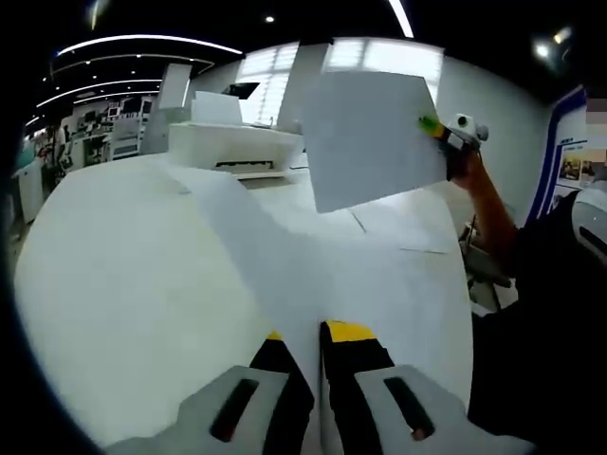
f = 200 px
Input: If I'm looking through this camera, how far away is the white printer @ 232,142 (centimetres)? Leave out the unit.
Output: 43.8
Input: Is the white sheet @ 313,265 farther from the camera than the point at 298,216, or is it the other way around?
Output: point at 298,216
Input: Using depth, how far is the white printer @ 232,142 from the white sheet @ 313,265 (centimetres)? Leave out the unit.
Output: 37.9
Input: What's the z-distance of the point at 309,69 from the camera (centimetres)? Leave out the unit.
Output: 245.0
